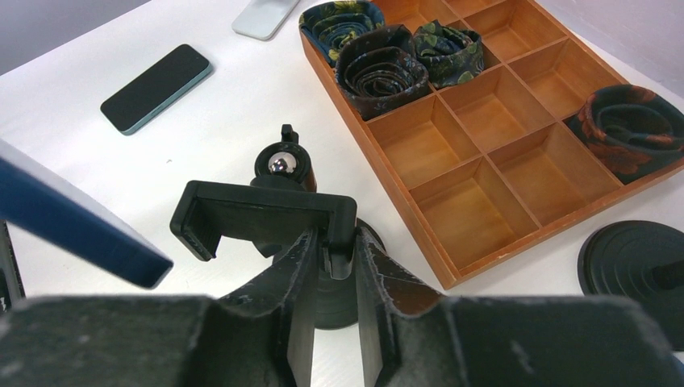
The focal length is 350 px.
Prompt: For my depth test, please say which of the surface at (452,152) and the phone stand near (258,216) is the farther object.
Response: For the surface at (452,152) versus the phone stand near (258,216), the deeper object is the surface at (452,152).

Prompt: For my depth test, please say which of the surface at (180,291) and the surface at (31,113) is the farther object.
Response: For the surface at (180,291) versus the surface at (31,113), the deeper object is the surface at (31,113).

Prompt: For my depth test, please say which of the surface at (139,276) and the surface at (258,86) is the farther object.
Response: For the surface at (139,276) versus the surface at (258,86), the deeper object is the surface at (258,86).

